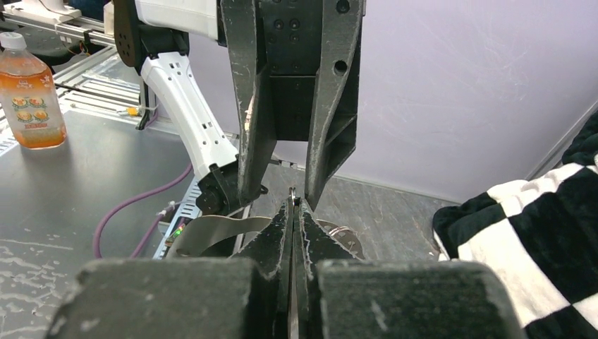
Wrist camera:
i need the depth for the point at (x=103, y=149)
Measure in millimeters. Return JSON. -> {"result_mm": 632}
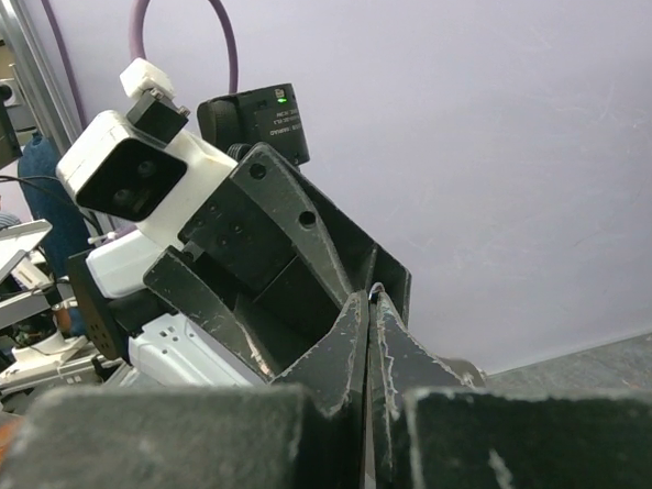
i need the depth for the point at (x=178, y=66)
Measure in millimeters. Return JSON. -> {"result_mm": 691}
